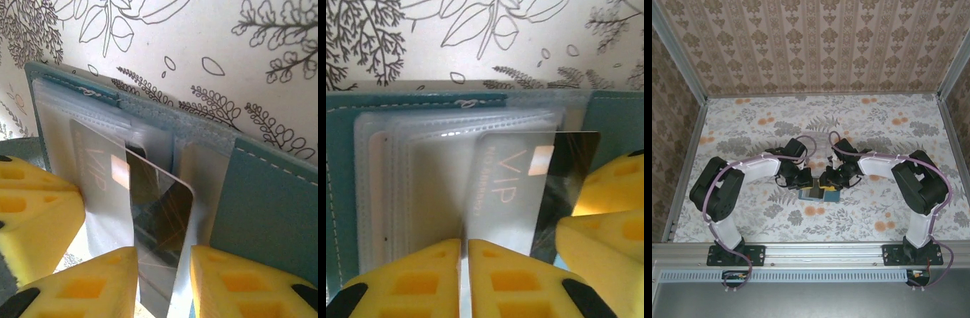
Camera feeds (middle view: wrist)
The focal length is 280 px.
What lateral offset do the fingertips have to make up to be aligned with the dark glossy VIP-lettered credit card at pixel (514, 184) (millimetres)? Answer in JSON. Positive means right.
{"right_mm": 17}
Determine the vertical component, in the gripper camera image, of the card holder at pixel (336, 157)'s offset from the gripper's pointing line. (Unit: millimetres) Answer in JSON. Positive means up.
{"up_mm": 38}
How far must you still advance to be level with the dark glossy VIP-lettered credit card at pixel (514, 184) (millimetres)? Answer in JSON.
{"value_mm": 13}
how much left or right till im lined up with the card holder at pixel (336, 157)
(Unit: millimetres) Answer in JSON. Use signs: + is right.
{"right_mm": -35}
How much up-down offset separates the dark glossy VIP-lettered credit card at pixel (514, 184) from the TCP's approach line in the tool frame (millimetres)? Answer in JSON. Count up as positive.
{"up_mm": 18}
